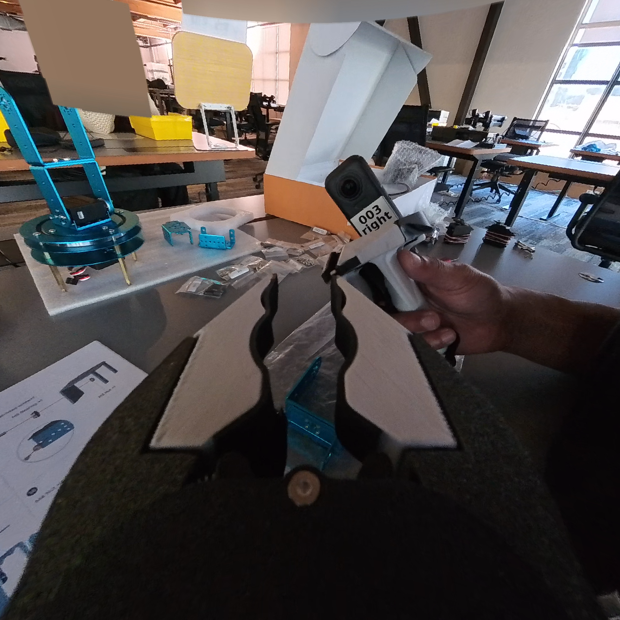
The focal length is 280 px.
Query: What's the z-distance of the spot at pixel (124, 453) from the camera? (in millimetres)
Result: Maybe 61 millimetres.
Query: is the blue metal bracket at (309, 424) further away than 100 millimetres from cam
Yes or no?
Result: yes
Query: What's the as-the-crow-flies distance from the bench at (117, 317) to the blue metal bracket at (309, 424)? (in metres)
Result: The distance is about 0.260 metres.
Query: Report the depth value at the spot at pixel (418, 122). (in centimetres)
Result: That's 203.9 centimetres.
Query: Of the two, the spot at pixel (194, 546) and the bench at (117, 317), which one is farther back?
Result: The bench at (117, 317), it's more distant.
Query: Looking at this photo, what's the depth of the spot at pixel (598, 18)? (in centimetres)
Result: 361.9 centimetres or so.
